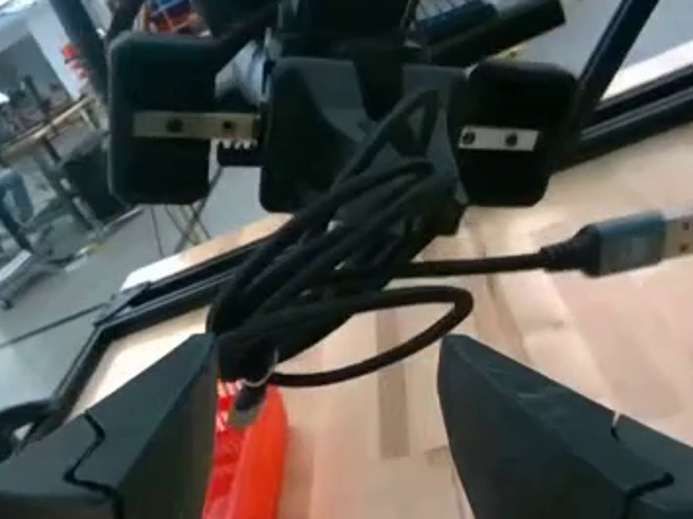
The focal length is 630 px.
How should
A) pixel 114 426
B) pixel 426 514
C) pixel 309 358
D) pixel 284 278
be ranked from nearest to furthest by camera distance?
pixel 114 426, pixel 284 278, pixel 426 514, pixel 309 358

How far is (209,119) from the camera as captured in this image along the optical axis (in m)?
0.227

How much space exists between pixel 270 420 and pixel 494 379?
0.336 m

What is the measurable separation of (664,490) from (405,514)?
301mm

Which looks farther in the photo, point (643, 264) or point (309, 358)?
point (309, 358)

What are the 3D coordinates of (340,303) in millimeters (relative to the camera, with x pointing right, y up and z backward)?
(-2, -11, -153)

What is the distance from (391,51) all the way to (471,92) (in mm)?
37

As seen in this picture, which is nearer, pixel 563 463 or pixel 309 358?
pixel 563 463

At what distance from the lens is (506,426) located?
3.32 inches

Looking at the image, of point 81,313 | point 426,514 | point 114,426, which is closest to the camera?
point 114,426

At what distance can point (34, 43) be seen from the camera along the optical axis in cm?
426.1

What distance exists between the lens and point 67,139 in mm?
4090

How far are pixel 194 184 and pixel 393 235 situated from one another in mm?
107

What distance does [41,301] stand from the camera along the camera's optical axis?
11.794 ft

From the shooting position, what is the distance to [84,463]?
60 millimetres

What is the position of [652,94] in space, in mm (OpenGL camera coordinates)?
(276, 150, -606)

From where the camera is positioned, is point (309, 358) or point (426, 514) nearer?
point (426, 514)

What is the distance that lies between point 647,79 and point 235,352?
2.051 ft

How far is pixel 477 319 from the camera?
459 mm

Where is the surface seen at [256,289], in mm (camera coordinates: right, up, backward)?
(-21, -7, -148)

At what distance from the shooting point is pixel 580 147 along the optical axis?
57.6cm

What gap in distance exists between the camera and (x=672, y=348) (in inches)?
14.42

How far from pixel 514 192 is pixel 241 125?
12.7 centimetres
